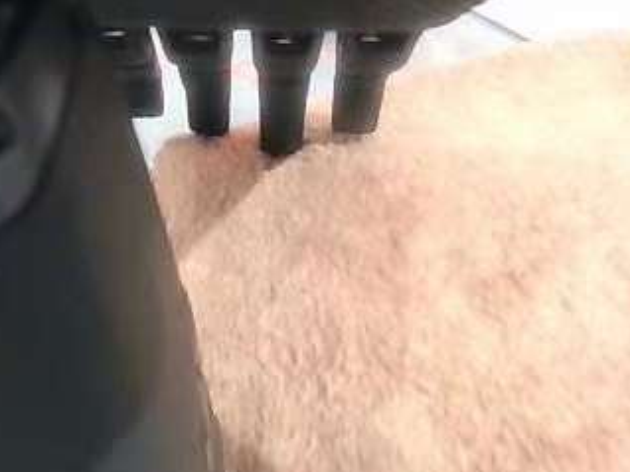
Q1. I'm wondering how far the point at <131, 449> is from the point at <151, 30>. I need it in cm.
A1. 8.7 cm.

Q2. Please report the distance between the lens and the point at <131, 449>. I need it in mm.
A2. 78 mm.

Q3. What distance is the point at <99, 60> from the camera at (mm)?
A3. 58 mm.

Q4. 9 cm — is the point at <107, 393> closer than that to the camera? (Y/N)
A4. Y.

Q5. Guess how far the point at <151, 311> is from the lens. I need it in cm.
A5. 7.4 cm.

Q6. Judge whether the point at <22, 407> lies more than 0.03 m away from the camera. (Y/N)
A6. Y.

